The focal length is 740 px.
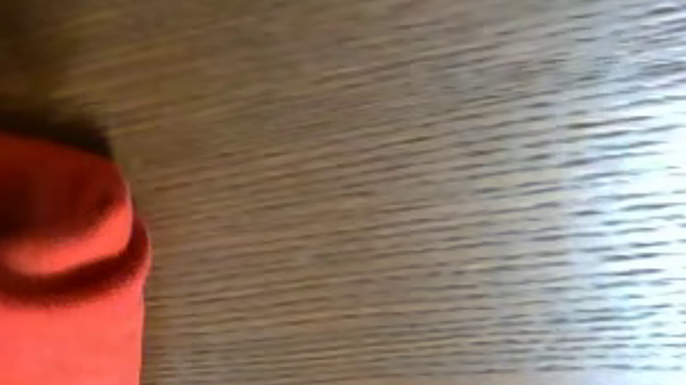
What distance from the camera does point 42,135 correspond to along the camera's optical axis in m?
0.120

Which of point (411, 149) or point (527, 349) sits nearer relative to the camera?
point (411, 149)

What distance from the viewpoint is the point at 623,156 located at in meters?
0.122

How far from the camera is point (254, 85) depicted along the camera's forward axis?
0.378ft

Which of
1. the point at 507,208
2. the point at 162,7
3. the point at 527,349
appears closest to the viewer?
the point at 162,7

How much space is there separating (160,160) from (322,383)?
63 mm

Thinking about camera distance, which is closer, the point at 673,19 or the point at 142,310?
the point at 673,19

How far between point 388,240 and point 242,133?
0.107 feet

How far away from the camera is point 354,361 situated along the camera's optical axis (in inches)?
6.02

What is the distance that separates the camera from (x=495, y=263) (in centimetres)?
13.6

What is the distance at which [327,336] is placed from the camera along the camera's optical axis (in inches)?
5.85

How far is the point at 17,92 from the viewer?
0.379 ft

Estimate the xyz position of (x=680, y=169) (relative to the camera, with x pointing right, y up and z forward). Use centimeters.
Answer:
(4.9, 0.3, 12.4)

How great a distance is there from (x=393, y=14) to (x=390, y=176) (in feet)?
0.092

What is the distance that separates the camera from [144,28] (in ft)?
0.358

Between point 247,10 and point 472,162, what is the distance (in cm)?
4.3

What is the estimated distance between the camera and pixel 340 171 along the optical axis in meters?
0.125

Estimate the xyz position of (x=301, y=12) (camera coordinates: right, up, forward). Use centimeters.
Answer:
(-0.6, 2.6, 10.8)

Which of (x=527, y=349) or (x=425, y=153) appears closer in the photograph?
(x=425, y=153)

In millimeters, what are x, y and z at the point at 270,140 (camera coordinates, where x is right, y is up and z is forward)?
(-12, 8, 121)

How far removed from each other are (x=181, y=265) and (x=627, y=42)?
0.267 feet

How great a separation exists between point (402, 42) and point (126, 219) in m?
0.054

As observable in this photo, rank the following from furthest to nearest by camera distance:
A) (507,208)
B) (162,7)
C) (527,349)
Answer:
(527,349) → (507,208) → (162,7)
